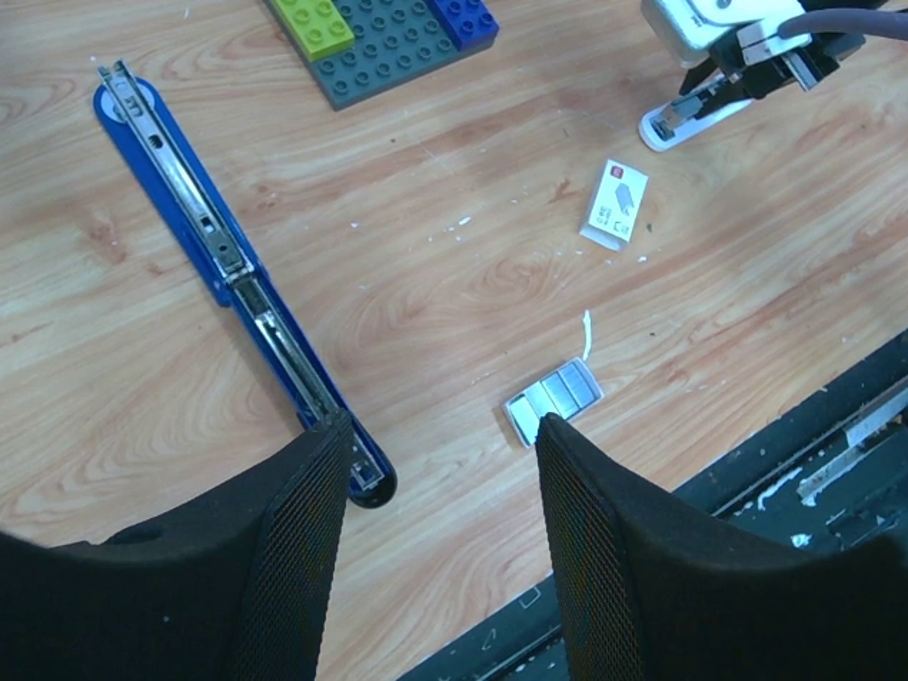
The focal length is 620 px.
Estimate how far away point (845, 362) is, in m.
0.437
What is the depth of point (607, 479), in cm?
9.8
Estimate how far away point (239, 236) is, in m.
0.343
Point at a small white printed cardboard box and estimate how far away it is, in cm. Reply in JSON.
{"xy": [618, 202], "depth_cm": 40.6}
